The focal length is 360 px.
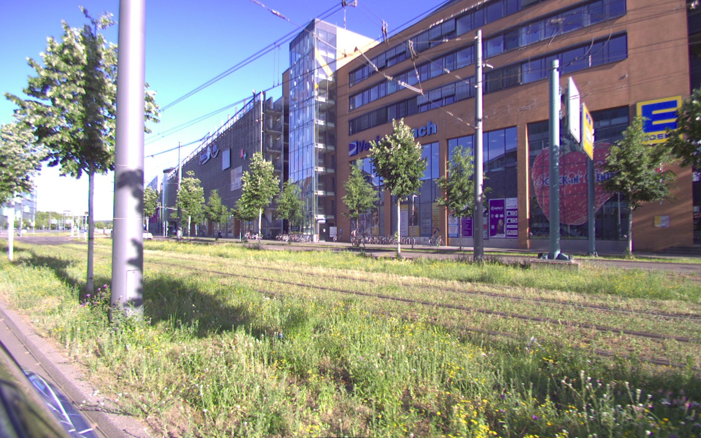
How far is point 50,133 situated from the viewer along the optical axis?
731 centimetres

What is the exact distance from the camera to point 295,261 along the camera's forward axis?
17592mm

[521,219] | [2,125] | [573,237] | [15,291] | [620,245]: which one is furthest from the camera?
[573,237]

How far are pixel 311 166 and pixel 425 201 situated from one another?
17674mm

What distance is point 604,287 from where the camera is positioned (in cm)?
967

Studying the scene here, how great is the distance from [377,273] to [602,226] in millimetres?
22732

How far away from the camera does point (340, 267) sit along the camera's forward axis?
15419 millimetres

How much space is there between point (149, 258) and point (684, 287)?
23.2 meters

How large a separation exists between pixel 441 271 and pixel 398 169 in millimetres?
5163

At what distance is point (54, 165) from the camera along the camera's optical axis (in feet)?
24.6

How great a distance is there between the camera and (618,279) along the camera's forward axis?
35.6 feet

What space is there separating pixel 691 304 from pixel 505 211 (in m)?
25.4

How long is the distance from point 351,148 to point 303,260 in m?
32.4

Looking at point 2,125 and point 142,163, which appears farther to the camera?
point 2,125

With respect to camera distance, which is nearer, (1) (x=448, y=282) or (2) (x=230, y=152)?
(1) (x=448, y=282)

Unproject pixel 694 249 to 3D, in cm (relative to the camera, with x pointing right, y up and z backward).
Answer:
(2228, -198, -2325)

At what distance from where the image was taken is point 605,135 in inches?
1207

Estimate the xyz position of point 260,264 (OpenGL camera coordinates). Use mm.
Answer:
(-3986, -2155, -17121)

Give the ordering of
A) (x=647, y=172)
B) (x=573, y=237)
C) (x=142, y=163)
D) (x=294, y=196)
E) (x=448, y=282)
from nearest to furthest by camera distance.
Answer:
(x=142, y=163)
(x=448, y=282)
(x=647, y=172)
(x=573, y=237)
(x=294, y=196)

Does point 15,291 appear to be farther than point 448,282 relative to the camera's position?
No

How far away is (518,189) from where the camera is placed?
102 feet

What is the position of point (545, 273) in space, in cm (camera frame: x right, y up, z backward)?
(671, -180, -1219)

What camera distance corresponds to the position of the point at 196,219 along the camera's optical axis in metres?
63.1
